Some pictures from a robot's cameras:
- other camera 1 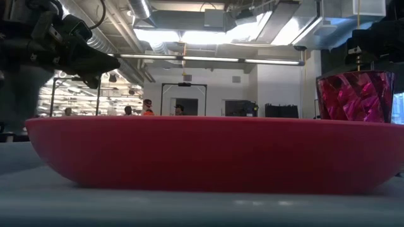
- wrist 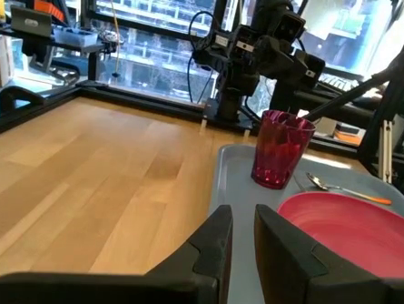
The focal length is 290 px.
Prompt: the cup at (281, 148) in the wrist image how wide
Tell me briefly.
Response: The cup at (281, 148) in the wrist image measures 2.9 inches across.

